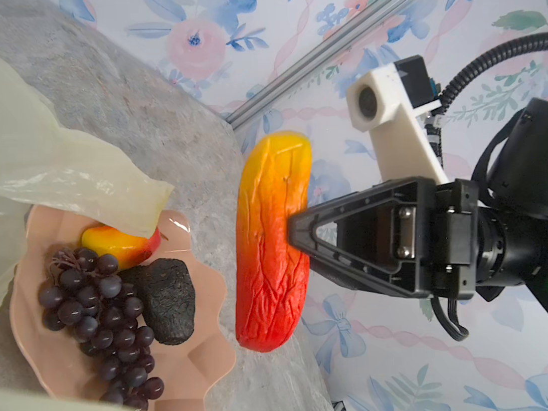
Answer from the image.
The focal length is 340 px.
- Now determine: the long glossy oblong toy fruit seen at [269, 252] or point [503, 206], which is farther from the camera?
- Point [503, 206]
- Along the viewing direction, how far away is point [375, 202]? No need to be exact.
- Around 0.19 m
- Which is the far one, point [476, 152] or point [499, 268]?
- Point [476, 152]
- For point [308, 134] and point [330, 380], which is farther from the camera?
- Point [308, 134]
